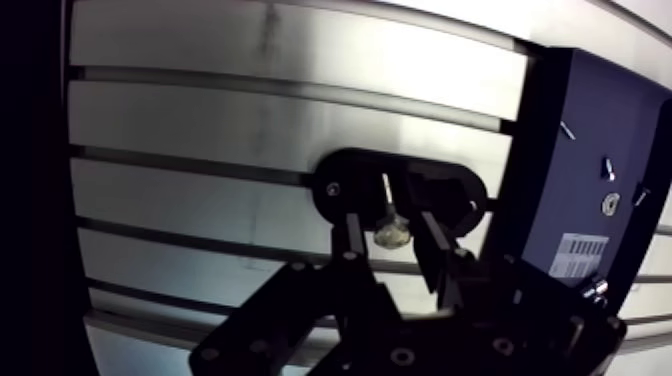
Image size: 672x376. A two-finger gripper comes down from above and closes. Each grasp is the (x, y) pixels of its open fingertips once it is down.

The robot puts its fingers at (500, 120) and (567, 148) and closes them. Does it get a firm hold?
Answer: Yes

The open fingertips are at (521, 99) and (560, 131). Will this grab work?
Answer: Yes

